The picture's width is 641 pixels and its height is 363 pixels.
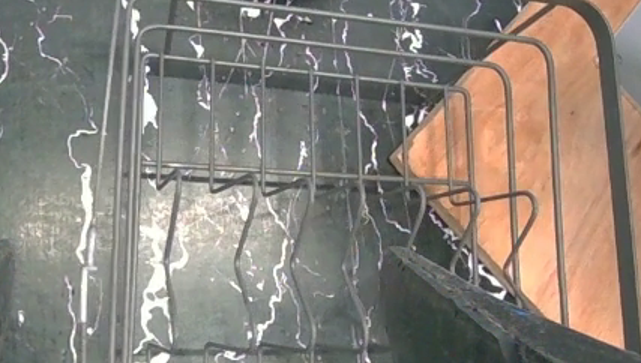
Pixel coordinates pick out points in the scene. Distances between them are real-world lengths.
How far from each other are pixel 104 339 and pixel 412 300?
256mm

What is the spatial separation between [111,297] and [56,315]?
3.1cm

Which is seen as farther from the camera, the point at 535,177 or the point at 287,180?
the point at 535,177

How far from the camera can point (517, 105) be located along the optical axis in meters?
0.467

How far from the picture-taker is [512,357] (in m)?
0.092

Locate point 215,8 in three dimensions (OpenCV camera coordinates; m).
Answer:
(-0.066, -0.108, 0.400)

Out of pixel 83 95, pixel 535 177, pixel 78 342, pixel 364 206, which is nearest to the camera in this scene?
pixel 78 342

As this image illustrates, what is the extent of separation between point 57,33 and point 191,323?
18.3 cm

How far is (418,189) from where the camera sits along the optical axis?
0.430 metres

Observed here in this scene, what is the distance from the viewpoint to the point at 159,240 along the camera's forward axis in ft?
1.185

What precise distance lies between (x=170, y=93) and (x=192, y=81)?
0.053 feet

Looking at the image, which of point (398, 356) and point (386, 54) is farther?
point (386, 54)

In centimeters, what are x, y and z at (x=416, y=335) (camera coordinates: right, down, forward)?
(1.8, 3.0, 12.9)

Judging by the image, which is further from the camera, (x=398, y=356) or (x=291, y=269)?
(x=291, y=269)

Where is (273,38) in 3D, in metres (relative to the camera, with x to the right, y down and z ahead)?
(-0.029, -0.086, 0.393)

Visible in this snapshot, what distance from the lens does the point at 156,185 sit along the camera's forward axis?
36.4cm

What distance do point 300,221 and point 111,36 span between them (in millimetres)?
156

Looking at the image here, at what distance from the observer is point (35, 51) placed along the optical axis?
13.68 inches

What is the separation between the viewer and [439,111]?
1.452ft

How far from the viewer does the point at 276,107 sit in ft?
1.331

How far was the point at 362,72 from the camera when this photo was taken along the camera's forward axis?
436 millimetres

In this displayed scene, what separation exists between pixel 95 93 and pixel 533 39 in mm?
290

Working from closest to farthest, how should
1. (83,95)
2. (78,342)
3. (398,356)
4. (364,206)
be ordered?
(398,356) → (78,342) → (83,95) → (364,206)
